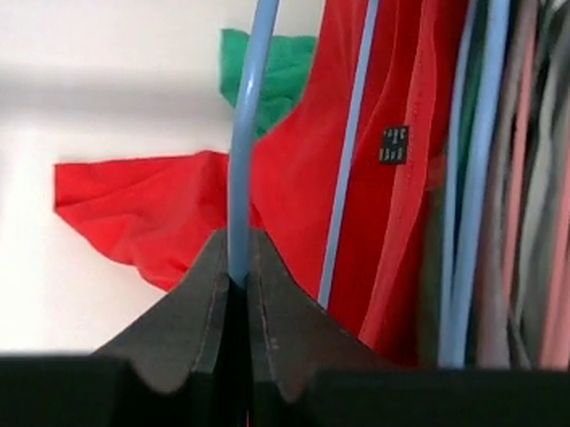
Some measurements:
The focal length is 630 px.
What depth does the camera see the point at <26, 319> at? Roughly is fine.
55cm from the camera.
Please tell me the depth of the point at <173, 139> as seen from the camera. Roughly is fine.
Roughly 58cm.
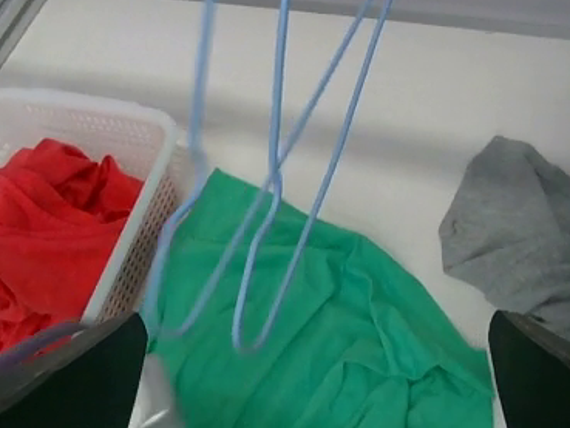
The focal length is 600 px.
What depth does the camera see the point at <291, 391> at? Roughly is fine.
54cm from the camera.
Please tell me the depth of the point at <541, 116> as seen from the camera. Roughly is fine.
Roughly 62cm.
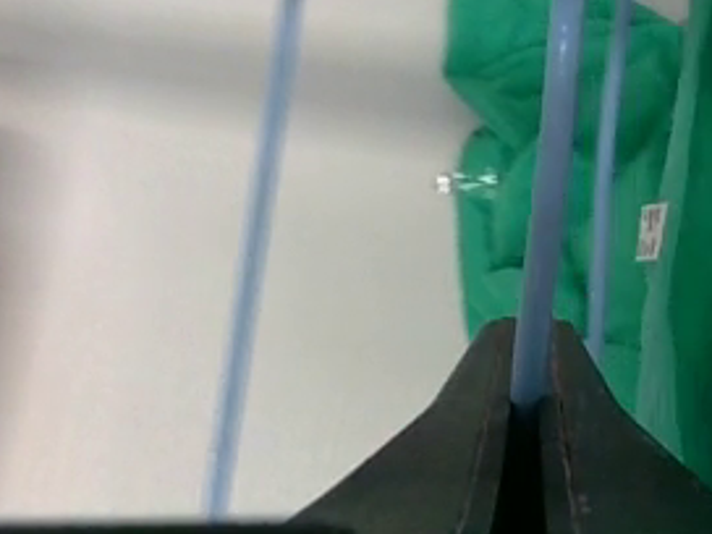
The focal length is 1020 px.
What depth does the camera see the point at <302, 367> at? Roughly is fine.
54cm from the camera.
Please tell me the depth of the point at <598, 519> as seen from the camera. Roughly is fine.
Roughly 8cm.
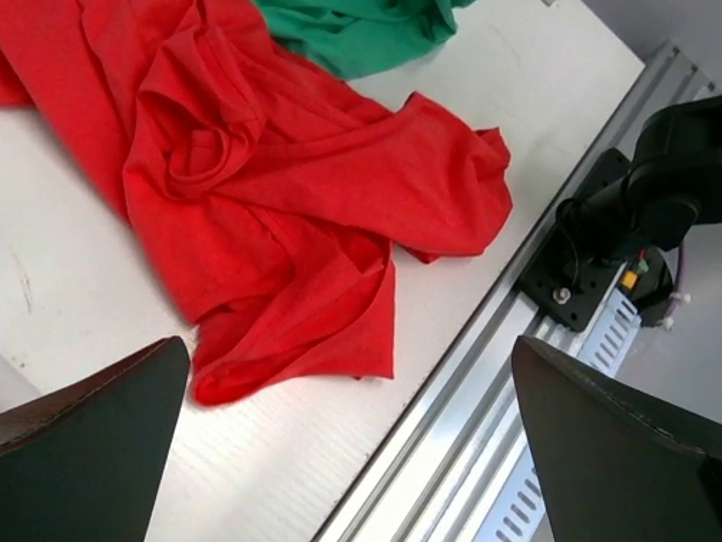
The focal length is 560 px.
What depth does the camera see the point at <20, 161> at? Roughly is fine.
36cm from the camera.
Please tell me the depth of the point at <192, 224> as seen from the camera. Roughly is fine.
Roughly 36cm.
